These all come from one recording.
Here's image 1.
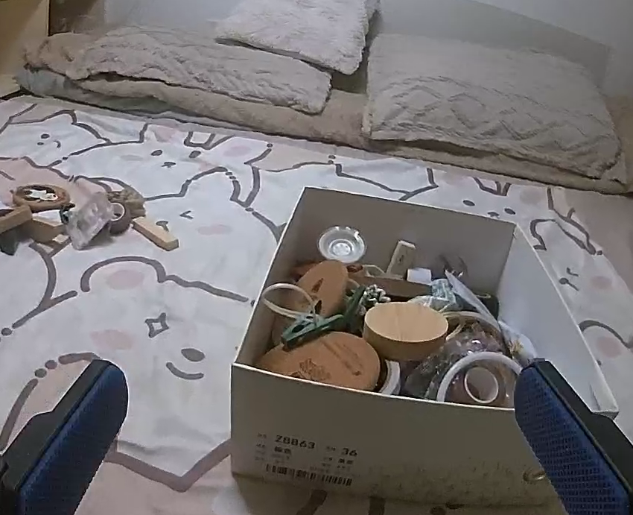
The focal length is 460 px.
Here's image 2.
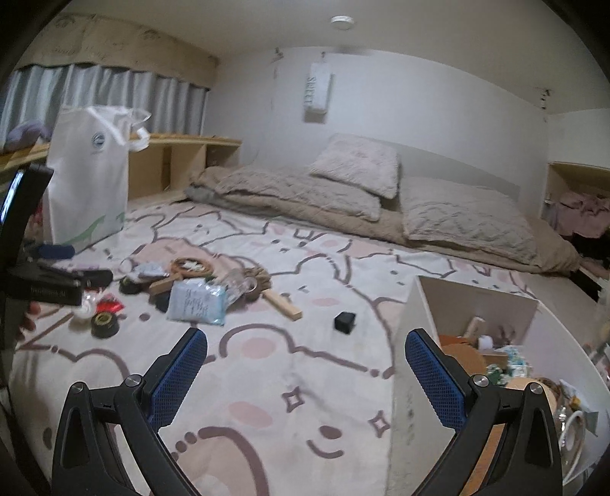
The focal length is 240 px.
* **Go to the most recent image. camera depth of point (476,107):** 0.821 meters.
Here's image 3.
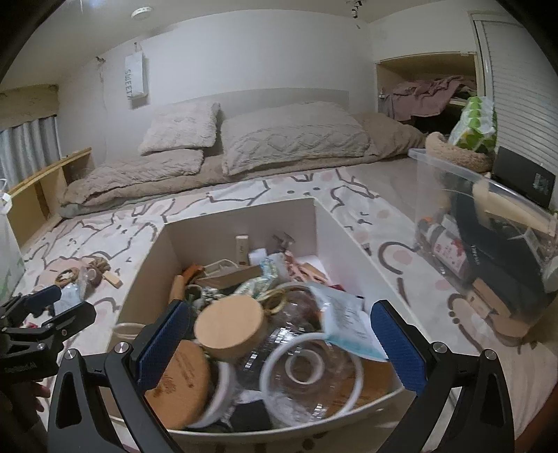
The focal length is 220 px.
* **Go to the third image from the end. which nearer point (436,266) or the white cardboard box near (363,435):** The white cardboard box near (363,435).
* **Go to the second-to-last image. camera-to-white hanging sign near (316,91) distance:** 0.958 meters.
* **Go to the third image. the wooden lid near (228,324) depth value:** 0.173 meters.
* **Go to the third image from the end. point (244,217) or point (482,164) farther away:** Point (482,164).
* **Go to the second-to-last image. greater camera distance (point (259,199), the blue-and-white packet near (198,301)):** Point (259,199).
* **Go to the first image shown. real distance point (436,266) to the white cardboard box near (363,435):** 0.306 meters.
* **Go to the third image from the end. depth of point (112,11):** 1.312 meters.
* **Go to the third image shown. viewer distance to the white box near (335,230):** 0.283 meters.
